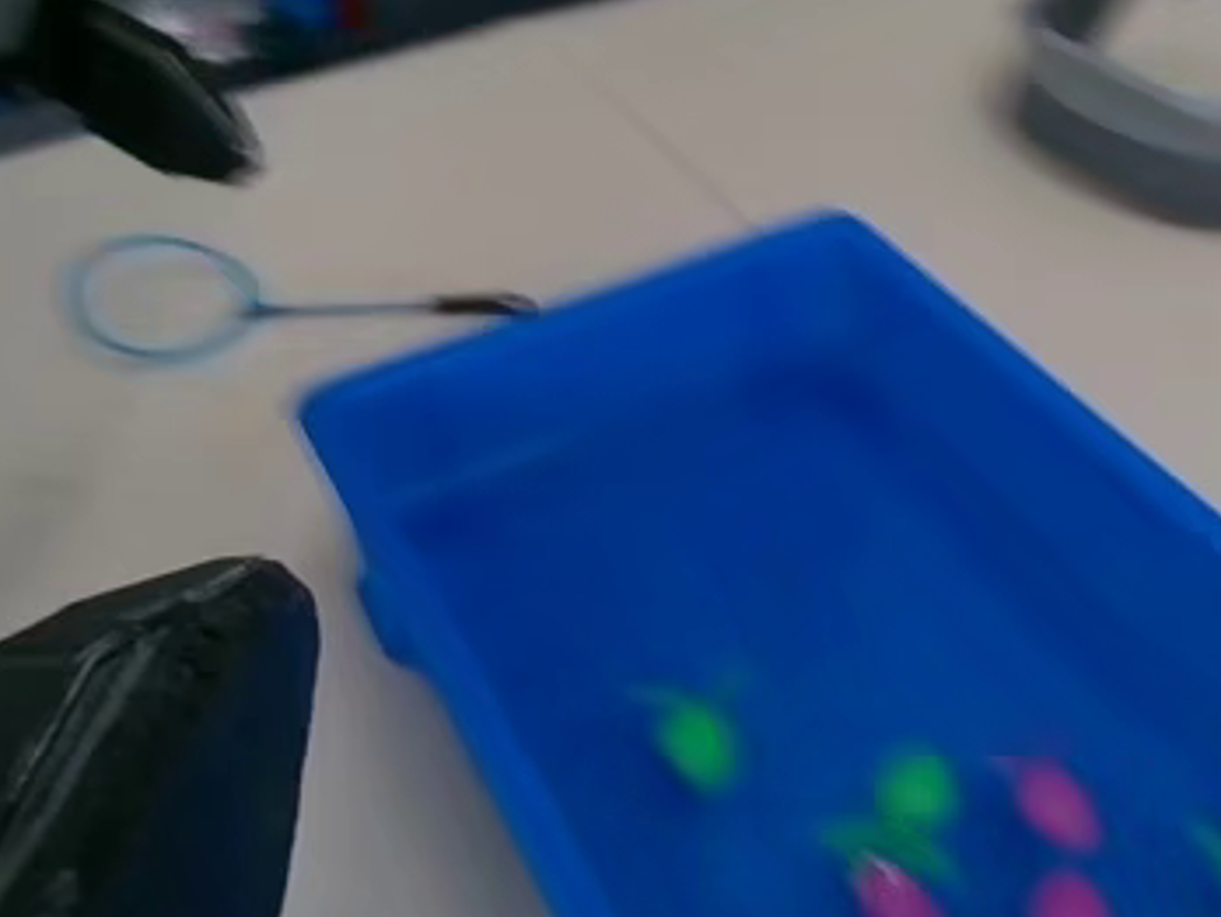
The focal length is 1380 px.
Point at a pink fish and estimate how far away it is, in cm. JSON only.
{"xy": [1051, 799], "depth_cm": 34.2}
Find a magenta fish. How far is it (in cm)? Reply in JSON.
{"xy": [1068, 915], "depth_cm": 31.8}
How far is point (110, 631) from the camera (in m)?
0.076
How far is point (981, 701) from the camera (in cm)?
36.7
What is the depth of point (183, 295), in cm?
57.2
